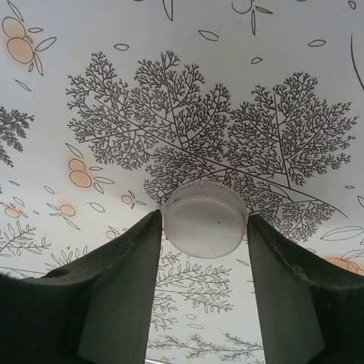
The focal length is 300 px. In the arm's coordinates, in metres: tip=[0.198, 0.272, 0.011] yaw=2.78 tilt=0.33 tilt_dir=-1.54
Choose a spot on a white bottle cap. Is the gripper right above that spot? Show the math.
White bottle cap: at (205, 218)
Going straight down, the gripper lands at: (204, 218)
Gap right in the picture ≈ 0.003 m
Gap up in the picture ≈ 0.010 m
Picture right, in the arm's axes = (cos(yaw), sin(yaw)) = (cos(2.78), sin(2.78)) = (-0.935, 0.354)
Picture up, in the arm's axes = (-sin(yaw), cos(yaw)) = (-0.354, -0.935)
Move = gap right × picture right + gap up × picture up = 0.003 × (-0.935, 0.354) + 0.010 × (-0.354, -0.935) = (-0.006, -0.008) m
New position = tip + move = (0.198, 0.272) + (-0.006, -0.008) = (0.192, 0.264) m
Length of the move = √((-0.006)² + (-0.008)²) = 0.010 m
Lined up (within 0.02 m)? 0.010 < 0.02, so yes
